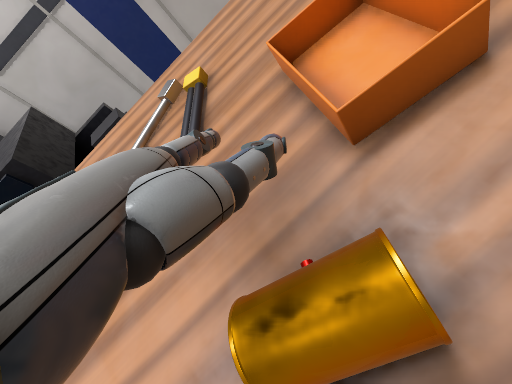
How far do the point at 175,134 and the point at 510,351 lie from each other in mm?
432

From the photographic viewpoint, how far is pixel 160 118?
1.626ft

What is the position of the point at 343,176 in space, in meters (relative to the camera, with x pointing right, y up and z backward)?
(0.074, 0.013, -0.234)

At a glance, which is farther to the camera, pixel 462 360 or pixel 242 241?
pixel 242 241

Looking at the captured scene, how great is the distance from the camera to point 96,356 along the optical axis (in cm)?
29.9

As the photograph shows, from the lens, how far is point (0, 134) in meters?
2.039

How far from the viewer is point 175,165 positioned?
118mm

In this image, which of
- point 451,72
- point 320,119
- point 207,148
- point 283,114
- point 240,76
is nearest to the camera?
point 207,148

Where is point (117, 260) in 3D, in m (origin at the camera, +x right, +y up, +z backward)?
(-0.034, -0.017, -0.068)

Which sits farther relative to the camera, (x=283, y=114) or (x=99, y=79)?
(x=99, y=79)

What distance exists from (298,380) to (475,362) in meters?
0.090

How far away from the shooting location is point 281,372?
0.140 metres

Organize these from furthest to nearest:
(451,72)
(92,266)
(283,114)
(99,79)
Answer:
(99,79), (283,114), (451,72), (92,266)

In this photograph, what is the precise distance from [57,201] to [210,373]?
0.672 feet

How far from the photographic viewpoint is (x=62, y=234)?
60 millimetres

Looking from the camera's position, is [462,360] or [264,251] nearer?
[462,360]

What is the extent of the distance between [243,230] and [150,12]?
237.5cm

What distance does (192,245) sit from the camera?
9.1 centimetres

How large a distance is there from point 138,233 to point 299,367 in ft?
0.360

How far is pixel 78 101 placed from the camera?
7.052 ft

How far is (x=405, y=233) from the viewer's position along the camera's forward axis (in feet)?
0.610

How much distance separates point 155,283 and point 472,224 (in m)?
0.286

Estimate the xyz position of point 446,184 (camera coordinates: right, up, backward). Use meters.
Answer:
(0.128, 0.005, -0.186)
